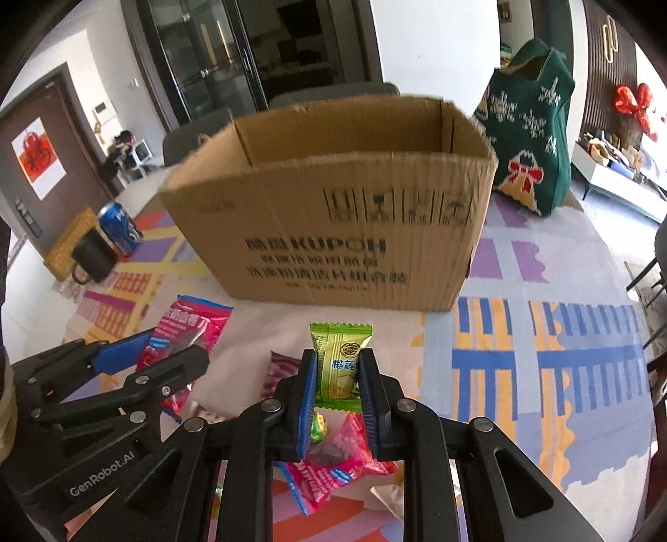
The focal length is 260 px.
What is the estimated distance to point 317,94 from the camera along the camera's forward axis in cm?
53.8

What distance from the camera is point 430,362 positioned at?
198 mm

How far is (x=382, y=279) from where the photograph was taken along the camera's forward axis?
193 mm

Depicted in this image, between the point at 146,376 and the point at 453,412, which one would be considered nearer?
the point at 146,376

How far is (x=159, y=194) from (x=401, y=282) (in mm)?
200

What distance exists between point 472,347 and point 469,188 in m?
0.142

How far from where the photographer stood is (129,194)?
0.698 metres

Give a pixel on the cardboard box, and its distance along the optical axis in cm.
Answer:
(333, 233), 16.1 cm

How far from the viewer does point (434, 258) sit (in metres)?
0.162

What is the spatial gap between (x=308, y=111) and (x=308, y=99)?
1.522 feet

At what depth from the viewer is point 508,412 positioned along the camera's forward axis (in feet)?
0.511

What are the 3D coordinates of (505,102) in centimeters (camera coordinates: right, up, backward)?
(20.0, 21.9, -19.6)

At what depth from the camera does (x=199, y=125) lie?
697mm

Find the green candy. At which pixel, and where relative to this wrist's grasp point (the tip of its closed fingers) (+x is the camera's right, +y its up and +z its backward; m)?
[339, 366], offset (0.000, 0.001, 0.017)

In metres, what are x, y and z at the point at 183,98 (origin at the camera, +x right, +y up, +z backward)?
(-1.102, 1.355, -1.214)

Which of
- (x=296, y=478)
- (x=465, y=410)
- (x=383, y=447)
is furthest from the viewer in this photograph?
(x=465, y=410)

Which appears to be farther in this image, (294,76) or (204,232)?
(294,76)

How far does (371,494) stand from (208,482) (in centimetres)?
14.7

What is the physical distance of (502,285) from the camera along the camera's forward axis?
8.85 inches
